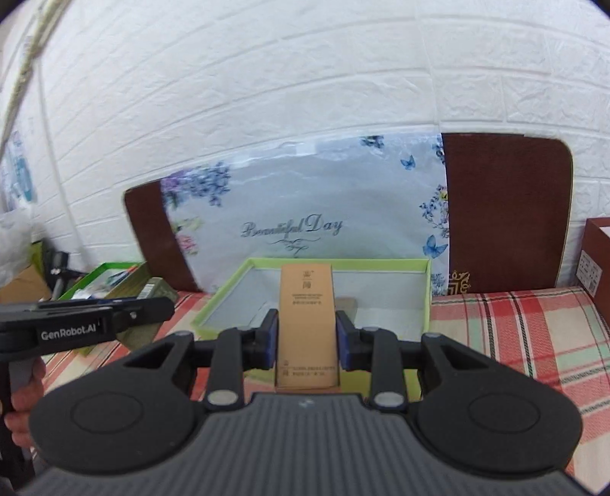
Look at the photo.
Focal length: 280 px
Please report the distance between the lens and the brown headboard at (503,213). I need it in meters. Answer in a sentence.
=> In camera coordinates, the brown headboard at (503,213) has a depth of 0.327 m.
How far into the scene is the plaid tablecloth at (514,324), counting from the camera in meters? Answer in a sentence.
=> The plaid tablecloth at (514,324) has a depth from the camera of 0.302 m.
Say whether the tan cardboard box at (307,324) is located less than 0.3 m from the camera that shot this. (yes/no)
=> yes
Which of these is closer to the viewer: the spot at pixel (404,16) or the spot at pixel (222,35)? Answer in a sentence.
=> Of the spot at pixel (222,35) and the spot at pixel (404,16), the one nearer the lens is the spot at pixel (404,16).
